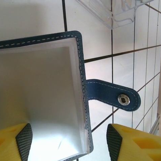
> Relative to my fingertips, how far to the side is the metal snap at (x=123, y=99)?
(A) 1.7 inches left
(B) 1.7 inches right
B
